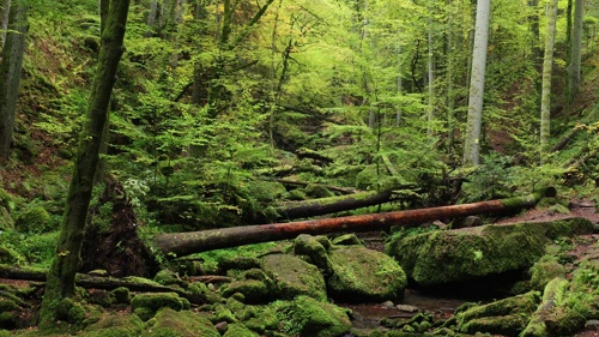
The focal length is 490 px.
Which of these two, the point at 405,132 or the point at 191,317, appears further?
the point at 405,132

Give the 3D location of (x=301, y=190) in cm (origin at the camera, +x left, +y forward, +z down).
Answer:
(-7, 1639, 72)

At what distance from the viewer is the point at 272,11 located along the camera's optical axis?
20.1m

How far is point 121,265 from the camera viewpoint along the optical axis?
8.51 meters

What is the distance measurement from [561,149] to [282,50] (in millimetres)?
11578

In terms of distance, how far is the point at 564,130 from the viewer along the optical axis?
2046 centimetres

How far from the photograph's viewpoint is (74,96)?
1187 centimetres

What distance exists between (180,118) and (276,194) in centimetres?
382

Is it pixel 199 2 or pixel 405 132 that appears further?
pixel 199 2

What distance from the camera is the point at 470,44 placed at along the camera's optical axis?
2152 cm

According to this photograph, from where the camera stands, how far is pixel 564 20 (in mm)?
29007

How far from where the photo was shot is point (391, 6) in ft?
66.9

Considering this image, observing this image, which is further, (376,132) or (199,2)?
(199,2)

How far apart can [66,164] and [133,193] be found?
5475mm

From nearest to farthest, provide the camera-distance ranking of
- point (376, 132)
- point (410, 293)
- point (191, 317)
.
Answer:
point (191, 317), point (410, 293), point (376, 132)

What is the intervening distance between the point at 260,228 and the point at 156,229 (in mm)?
2228

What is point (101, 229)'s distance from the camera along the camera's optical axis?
8.54 m

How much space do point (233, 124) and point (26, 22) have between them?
5.17 metres

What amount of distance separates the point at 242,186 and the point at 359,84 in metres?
6.03

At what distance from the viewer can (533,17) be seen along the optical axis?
80.7 ft

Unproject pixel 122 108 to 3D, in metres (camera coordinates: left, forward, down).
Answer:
(4.74, 13.73, -1.60)

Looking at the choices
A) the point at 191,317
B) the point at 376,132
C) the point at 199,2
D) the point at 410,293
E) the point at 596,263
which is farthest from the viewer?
the point at 199,2

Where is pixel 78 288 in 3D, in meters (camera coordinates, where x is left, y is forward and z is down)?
(3.01, 6.90, 1.64)
